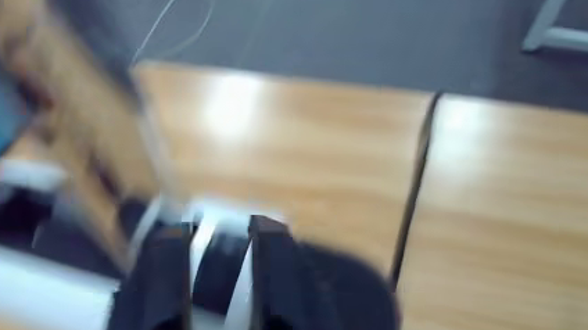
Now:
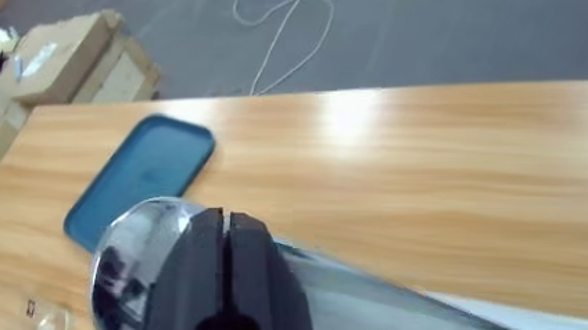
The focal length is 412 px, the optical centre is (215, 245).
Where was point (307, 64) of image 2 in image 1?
[185, 49]
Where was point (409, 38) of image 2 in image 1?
[275, 43]
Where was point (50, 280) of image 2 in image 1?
out of view
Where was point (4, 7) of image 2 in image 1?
out of view
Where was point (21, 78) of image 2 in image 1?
out of view
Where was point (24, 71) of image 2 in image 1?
out of view
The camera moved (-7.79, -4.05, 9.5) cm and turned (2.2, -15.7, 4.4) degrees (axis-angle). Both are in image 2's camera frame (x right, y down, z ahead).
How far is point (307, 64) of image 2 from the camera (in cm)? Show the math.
In image 1: (185, 49)
Lens distortion: small
With the camera's turn undone = (185, 49) rotated by (-2.2, 15.7, -4.4) degrees = (284, 64)
Disparity in x = 284 - 307 = -23 px
Pixels from centre = 284 - 215 = 69 px
Depth = (focal length × move right - pixels from centre × move ahead) / disparity = (412 × (-7.79) - 69 × 9.5) / (-23) = (-3209.48 - 655.5) / (-23) = -3864.98 / (-23) = 168.0 cm
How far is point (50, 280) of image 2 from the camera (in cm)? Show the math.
In image 1: out of view, so can't triangulate
Depth by eye ≈ 58.6 cm
